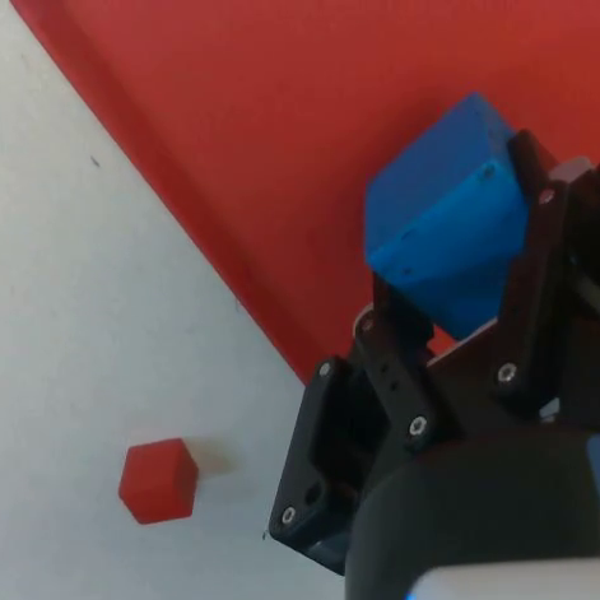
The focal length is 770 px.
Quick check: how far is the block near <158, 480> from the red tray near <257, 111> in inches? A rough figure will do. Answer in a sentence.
They're about 8 inches apart.
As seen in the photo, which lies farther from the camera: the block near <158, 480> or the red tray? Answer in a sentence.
The block is the more distant one.
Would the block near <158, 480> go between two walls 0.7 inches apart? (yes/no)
No
